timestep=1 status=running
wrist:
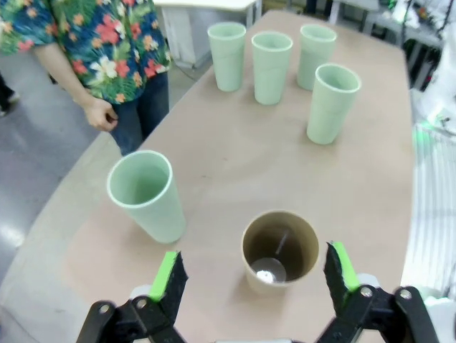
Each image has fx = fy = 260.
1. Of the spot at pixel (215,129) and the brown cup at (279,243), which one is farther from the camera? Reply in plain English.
The spot at pixel (215,129) lies farther out.
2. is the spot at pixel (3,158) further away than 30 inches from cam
Yes.
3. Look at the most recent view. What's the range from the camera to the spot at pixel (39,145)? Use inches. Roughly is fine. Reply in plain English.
Around 74 inches.
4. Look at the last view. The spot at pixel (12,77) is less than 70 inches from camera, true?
No.
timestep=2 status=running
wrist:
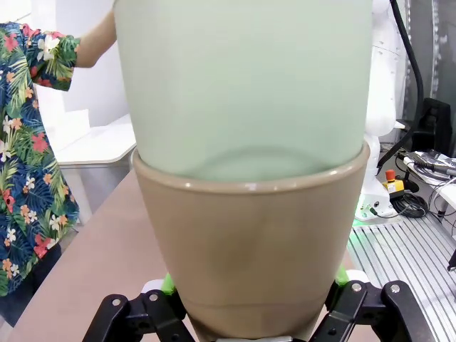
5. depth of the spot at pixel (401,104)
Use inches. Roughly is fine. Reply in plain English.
Roughly 127 inches from the viewpoint.
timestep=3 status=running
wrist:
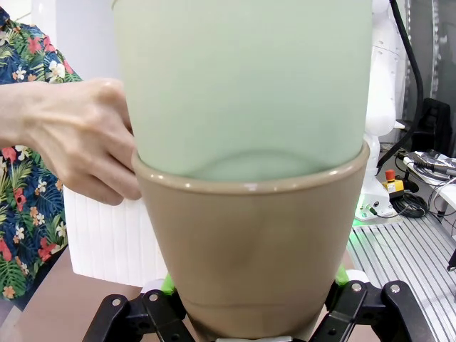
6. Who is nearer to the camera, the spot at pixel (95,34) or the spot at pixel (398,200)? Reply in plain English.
The spot at pixel (398,200) is nearer.
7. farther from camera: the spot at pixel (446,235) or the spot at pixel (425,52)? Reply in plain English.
Probably the spot at pixel (425,52).
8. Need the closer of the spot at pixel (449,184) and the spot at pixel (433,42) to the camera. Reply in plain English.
The nearer one is the spot at pixel (449,184).
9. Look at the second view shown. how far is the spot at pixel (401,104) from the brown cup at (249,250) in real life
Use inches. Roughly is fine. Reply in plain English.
approx 168 inches
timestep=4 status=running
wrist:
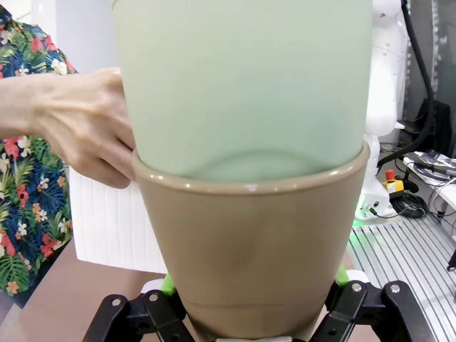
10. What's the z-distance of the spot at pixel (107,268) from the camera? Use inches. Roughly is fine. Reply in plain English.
Around 17 inches.
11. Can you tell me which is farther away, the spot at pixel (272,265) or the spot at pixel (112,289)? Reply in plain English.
My answer is the spot at pixel (112,289).
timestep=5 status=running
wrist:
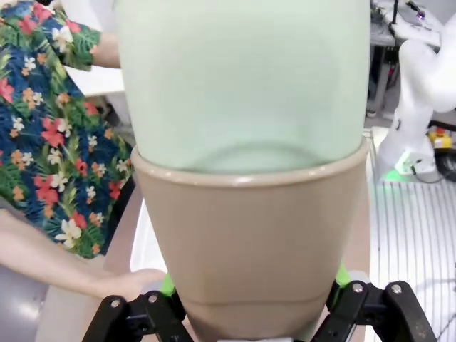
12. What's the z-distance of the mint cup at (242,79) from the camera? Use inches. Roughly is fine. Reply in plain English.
It's roughly 2 inches from the lens.
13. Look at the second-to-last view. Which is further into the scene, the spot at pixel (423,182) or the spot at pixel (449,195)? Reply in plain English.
Probably the spot at pixel (423,182).
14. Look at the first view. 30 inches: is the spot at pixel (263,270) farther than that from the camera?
No.
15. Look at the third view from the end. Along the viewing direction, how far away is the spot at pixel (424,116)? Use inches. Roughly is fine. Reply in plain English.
I'd estimate 87 inches.
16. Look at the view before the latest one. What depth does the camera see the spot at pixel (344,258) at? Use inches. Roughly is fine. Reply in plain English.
18 inches, roughly.
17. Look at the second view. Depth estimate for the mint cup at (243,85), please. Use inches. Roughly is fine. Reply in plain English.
It's roughly 2 inches from the lens.
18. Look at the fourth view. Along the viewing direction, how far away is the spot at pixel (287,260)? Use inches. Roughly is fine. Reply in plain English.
3 inches, roughly.
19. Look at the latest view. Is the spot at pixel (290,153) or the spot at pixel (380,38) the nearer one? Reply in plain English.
I'd say the spot at pixel (290,153).
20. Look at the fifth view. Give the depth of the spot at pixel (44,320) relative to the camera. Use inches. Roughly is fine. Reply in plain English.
Roughly 52 inches.
